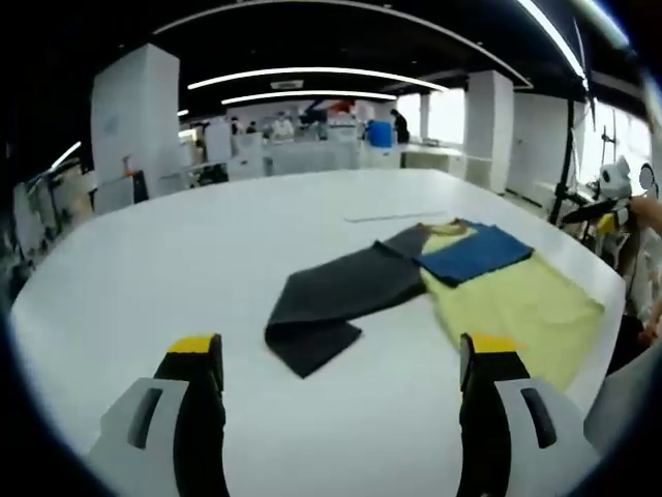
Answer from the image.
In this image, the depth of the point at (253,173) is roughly 212.7 centimetres.
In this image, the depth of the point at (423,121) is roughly 522.6 centimetres.
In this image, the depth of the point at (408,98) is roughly 542.5 centimetres.
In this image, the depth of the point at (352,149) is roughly 110.5 centimetres.
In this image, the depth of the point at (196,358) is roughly 7.0 centimetres.
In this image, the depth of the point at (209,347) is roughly 8.0 centimetres.
